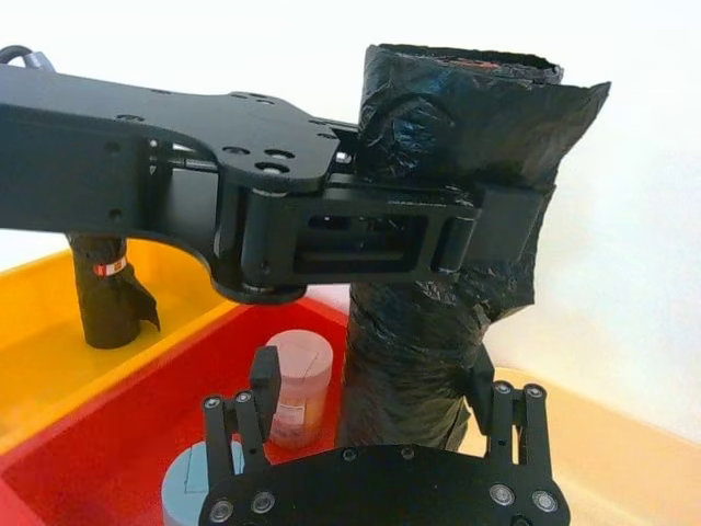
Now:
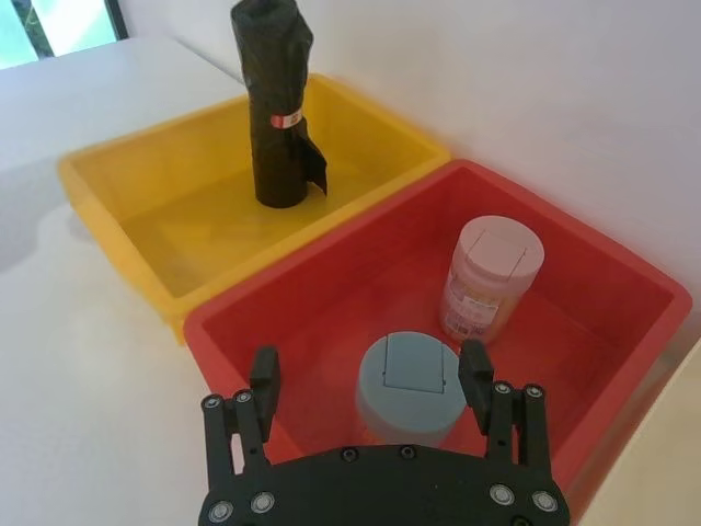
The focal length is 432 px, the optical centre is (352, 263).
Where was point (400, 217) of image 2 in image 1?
[219, 341]
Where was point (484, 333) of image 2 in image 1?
[301, 433]
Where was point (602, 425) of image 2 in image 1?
hidden
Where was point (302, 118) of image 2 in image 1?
[127, 265]
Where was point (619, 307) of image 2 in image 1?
hidden
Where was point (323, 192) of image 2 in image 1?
[157, 328]
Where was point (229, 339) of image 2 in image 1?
[39, 486]
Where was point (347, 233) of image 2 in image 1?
[166, 362]
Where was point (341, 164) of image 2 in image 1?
[175, 301]
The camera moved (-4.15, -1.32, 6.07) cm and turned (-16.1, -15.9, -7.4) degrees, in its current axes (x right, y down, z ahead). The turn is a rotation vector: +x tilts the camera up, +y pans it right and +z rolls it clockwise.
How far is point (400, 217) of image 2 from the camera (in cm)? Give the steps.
Same point in image 1: (219, 341)
Lens distortion: small
With the camera's turn undone = (219, 341) rotated by (16.1, 15.9, 7.4) degrees = (343, 208)
Disparity in x = 343 - 400 = -57 px
Pixels from centre = 343 - 352 = -9 px
Depth = (focal length * move right - pixels from centre * move ahead) / disparity = (432 * (-4.15) - (-9) * 6.07) / (-57) = (-1792.8 - (-54.63)) / (-57) = -1738.17 / (-57) = 30.5 cm
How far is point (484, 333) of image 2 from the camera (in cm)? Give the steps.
Same point in image 1: (301, 433)
Lens distortion: small
With the camera's turn undone = (301, 433) rotated by (16.1, 15.9, 7.4) degrees = (409, 304)
Disparity in x = 409 - 484 = -75 px
Pixels from centre = 409 - 352 = 57 px
Depth = (focal length * move right - pixels from centre * move ahead) / disparity = (432 * (-4.15) - 57 * 6.07) / (-75) = (-1792.8 - 345.99) / (-75) = -2138.79 / (-75) = 28.5 cm
